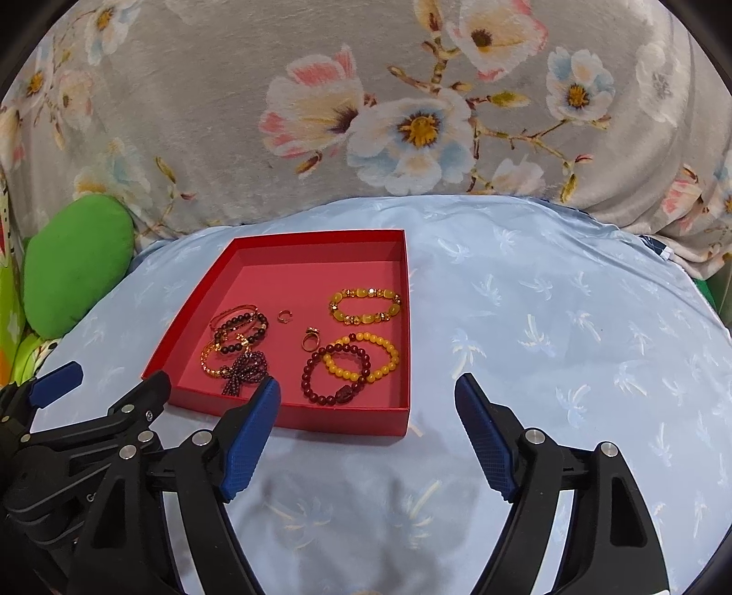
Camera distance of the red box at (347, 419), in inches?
About 7 inches.
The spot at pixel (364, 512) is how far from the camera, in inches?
It's roughly 6 inches from the lens.
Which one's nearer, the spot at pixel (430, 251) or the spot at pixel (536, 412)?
The spot at pixel (536, 412), by the look of it.
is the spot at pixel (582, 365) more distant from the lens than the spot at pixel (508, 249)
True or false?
false
